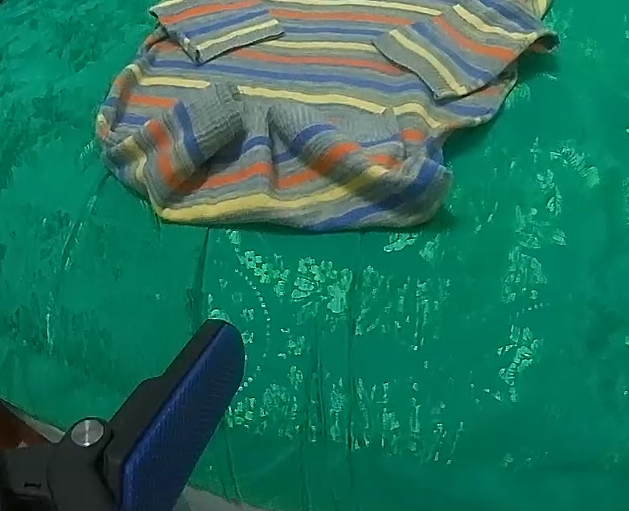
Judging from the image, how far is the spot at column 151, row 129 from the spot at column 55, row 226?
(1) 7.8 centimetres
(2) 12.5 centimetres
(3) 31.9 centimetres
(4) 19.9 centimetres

(2) 12.5 centimetres

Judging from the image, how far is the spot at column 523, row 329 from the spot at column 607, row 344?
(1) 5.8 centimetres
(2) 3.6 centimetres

(1) 5.8 centimetres

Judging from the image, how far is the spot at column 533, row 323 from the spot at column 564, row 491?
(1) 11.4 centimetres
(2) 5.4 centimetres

(1) 11.4 centimetres

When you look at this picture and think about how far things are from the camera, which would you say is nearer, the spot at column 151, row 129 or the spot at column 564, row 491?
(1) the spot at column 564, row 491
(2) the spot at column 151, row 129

(1) the spot at column 564, row 491

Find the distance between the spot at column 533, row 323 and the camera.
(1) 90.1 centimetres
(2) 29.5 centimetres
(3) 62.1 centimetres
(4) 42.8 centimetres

(2) 29.5 centimetres

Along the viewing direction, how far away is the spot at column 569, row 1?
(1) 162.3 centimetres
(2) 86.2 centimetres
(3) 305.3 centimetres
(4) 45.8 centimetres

(4) 45.8 centimetres

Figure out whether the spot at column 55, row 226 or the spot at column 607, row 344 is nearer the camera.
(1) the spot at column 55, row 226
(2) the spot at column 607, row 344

(2) the spot at column 607, row 344

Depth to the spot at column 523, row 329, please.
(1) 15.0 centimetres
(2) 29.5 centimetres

(2) 29.5 centimetres

